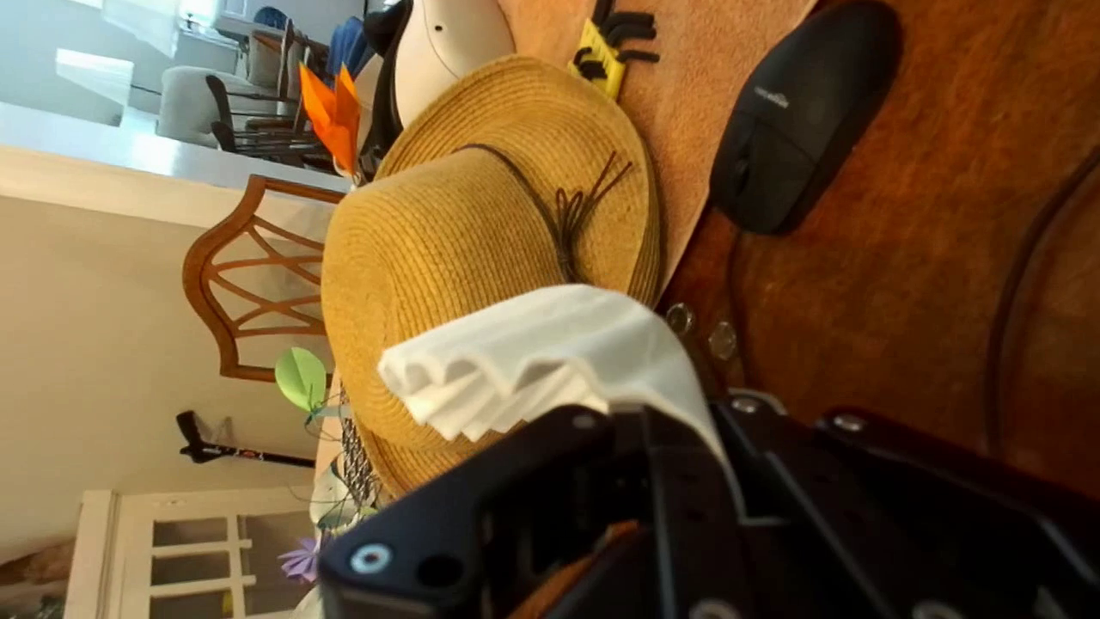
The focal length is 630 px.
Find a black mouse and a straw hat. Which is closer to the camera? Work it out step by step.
Black mouse: pixel (803, 121), depth ~ 26.0 cm
Straw hat: pixel (447, 250), depth ~ 32.9 cm
Comparison: 26.0 < 32.9
Closer: black mouse
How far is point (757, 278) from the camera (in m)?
0.304
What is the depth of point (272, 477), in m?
1.982
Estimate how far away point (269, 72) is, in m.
3.045
